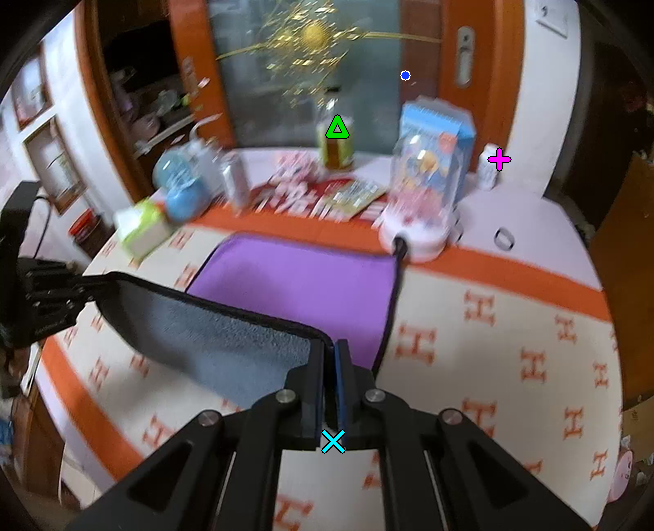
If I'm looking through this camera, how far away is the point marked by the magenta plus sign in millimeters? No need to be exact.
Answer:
419
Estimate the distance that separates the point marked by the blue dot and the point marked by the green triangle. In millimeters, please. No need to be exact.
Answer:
251
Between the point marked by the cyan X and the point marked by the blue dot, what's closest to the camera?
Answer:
point marked by the cyan X
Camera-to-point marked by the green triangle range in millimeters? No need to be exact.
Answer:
432
